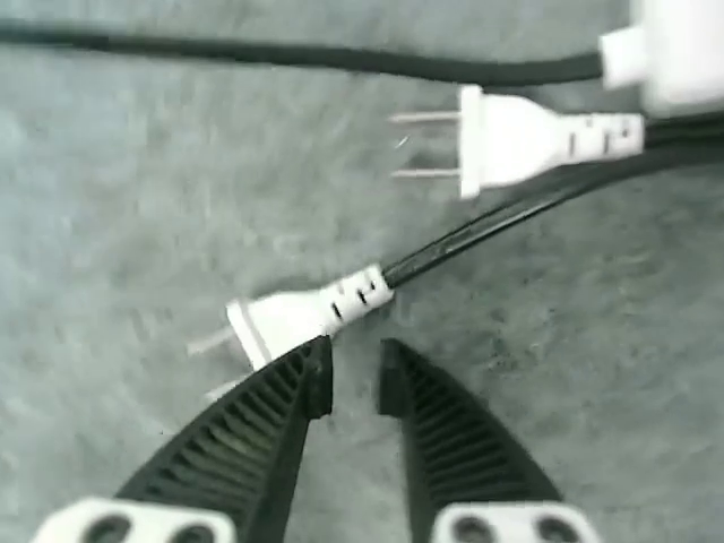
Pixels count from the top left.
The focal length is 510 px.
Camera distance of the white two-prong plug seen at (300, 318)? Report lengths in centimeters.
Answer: ~13.4 centimeters
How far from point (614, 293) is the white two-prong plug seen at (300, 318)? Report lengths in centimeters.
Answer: ~7.8 centimeters
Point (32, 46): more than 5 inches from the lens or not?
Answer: Yes
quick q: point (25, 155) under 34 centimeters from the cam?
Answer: Yes
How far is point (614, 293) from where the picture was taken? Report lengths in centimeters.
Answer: ~12.4 centimeters
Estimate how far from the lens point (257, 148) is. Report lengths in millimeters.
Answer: ~148 millimeters
